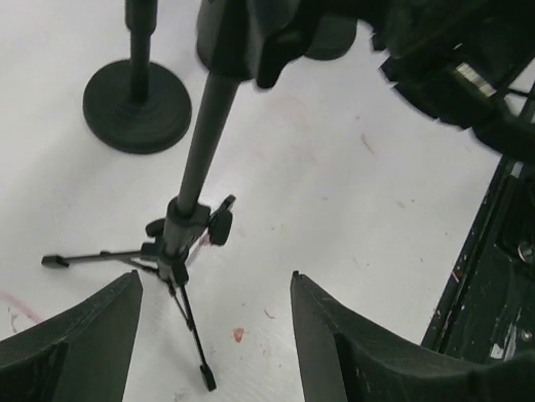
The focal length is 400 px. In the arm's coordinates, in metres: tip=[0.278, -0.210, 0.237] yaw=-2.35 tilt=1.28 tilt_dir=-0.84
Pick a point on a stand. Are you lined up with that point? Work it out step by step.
Stand: pixel (138, 104)
Spot straight below the gripper: (171, 352)
Gap right in the image ≈ -0.050 m
Gap up in the image ≈ 0.236 m
Image right, in the arm's axes = (cos(yaw), sin(yaw)) = (cos(-2.35), sin(-2.35)) = (-0.703, -0.711)
Image up, in the arm's axes = (-sin(yaw), cos(yaw)) = (0.711, -0.703)
Move = gap right · image right + gap up · image up = -0.050 · (-0.703, -0.711) + 0.236 · (0.711, -0.703) = (0.203, -0.130) m
Target = tip + move = (0.278, -0.210) + (0.203, -0.130) = (0.481, -0.340) m
Length of the move = √(0.203² + (-0.130)²) = 0.241 m
Lined up (within 0.02 m)? 0.241 ≥ 0.02, so no
